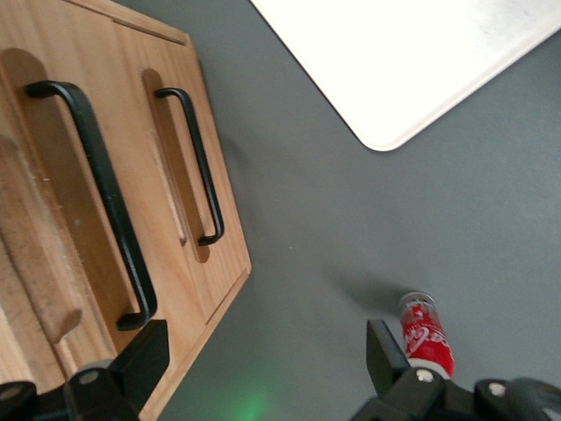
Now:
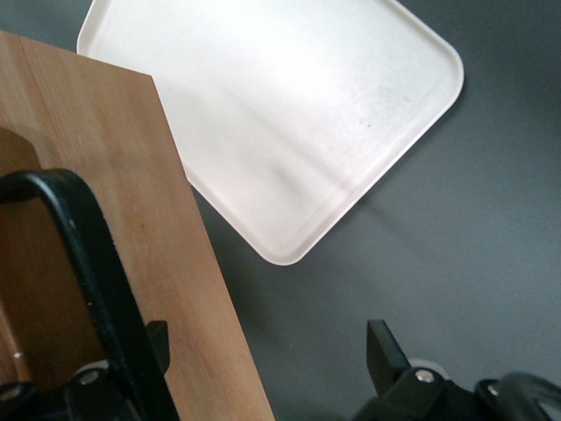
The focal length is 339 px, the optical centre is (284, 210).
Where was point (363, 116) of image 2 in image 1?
[484, 23]
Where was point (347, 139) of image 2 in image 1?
[464, 42]
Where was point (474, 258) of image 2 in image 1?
[540, 155]
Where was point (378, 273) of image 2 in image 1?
[459, 163]
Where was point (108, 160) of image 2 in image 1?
out of view
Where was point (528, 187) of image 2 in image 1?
out of view
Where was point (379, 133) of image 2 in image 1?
[494, 41]
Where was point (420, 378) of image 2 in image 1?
on the gripper
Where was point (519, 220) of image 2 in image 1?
out of view
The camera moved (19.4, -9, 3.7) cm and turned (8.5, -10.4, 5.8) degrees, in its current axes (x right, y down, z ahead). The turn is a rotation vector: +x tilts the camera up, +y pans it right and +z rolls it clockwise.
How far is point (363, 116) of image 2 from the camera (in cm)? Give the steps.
Match in image 1: (484, 23)
Lens distortion: small
Corrected for the turn = (484, 23) rotated by (-8.5, 10.4, -5.8) degrees = (538, 43)
Shift in x = 538 - 363 = 175 px
Pixels from centre = 538 - 284 = 254 px
Depth = (focal length · move right - pixels from centre · move ahead) / shift = (339 · 19.4 - 254 · 3.7) / 175 = (6576.6 - 939.8) / 175 = 5636.8 / 175 = 32.2 cm
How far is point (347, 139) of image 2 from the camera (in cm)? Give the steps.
Match in image 1: (464, 42)
Lens distortion: small
Corrected for the turn = (464, 42) rotated by (-8.5, 10.4, -5.8) degrees = (519, 65)
Shift in x = 519 - 347 = 172 px
Pixels from centre = 519 - 284 = 235 px
Depth = (focal length · move right - pixels from centre · move ahead) / shift = (339 · 19.4 - 235 · 3.7) / 172 = (6576.6 - 869.5) / 172 = 5707.1 / 172 = 33.2 cm
